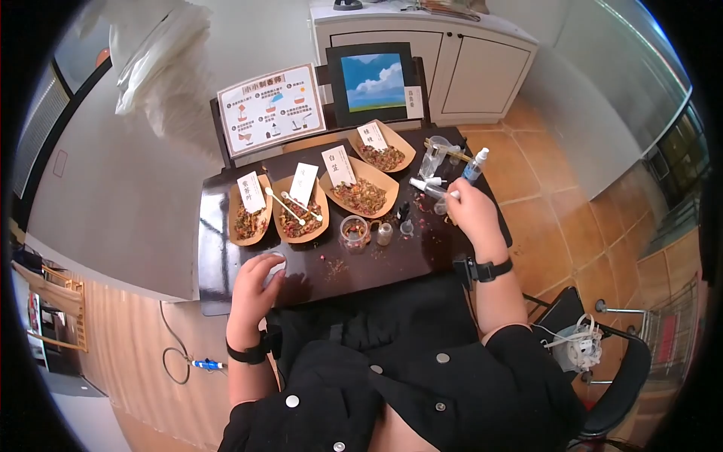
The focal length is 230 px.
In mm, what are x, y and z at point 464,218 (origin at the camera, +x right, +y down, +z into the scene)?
(178, -14, 376)

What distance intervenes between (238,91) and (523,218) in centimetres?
162.8

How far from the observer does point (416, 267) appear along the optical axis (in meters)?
0.487

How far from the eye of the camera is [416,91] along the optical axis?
598mm

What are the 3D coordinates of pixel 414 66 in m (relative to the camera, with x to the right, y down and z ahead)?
(0.156, -0.480, 0.560)

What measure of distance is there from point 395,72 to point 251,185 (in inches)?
20.13

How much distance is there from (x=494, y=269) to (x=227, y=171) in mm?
748

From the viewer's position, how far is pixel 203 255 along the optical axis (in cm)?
179.0

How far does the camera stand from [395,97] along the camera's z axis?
60.0 centimetres

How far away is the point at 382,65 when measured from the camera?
0.548m

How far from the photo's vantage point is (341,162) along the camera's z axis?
1.781ft

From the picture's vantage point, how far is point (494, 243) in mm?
350

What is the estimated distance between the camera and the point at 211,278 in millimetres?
1768

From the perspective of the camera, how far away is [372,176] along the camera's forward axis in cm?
54.5

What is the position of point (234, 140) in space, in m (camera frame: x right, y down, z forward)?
(-0.384, -0.260, 0.581)

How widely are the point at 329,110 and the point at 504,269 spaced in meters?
0.582

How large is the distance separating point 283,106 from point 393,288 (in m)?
0.573

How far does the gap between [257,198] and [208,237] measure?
1793mm
